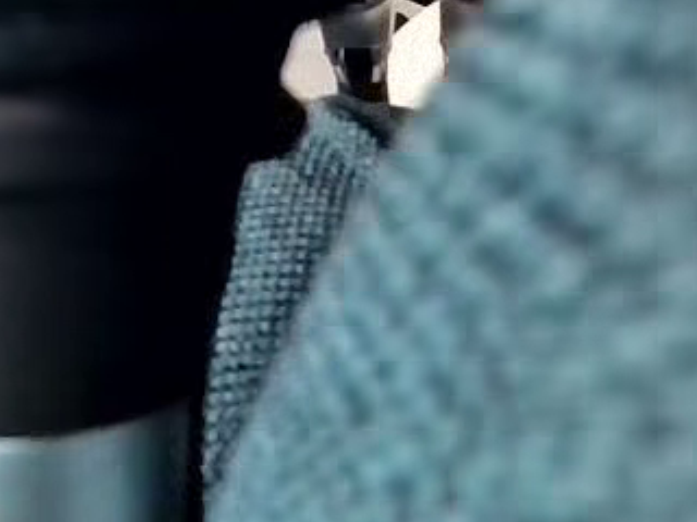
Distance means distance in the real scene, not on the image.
the spot at pixel column 432, row 460 distance from the spot at pixel column 386, row 468 - 0.5 centimeters
the spot at pixel column 83, row 218 depth - 6.6 centimeters
viewer distance to the spot at pixel column 340, row 401 - 6.4 centimeters
3D dist the spot at pixel column 40, row 346 to the spot at pixel column 83, row 218 - 1.6 centimeters
the spot at pixel column 563, row 155 ↔ the spot at pixel column 532, row 479 distance - 3.1 centimeters
